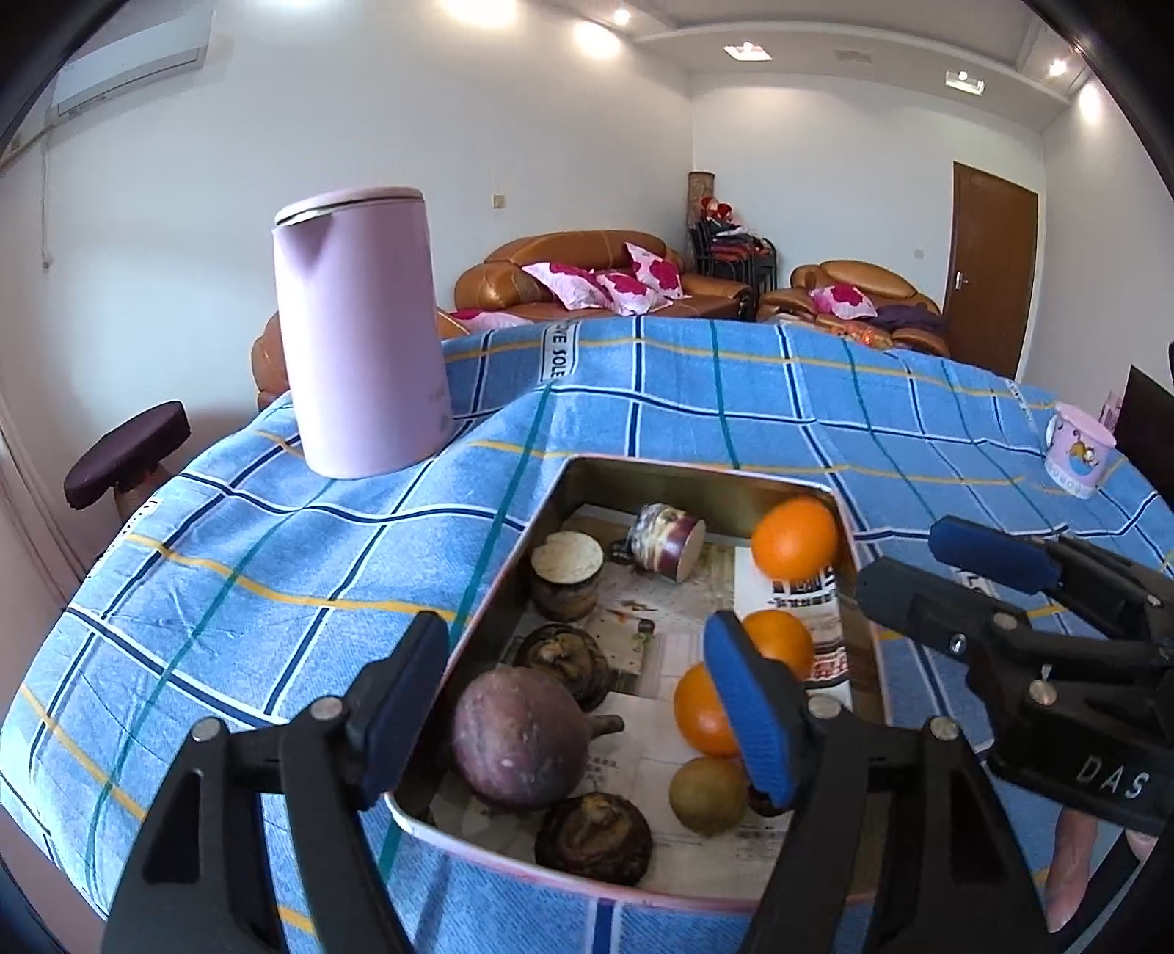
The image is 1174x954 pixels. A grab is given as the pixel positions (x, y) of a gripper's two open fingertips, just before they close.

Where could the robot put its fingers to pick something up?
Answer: [[613, 547], [713, 566]]

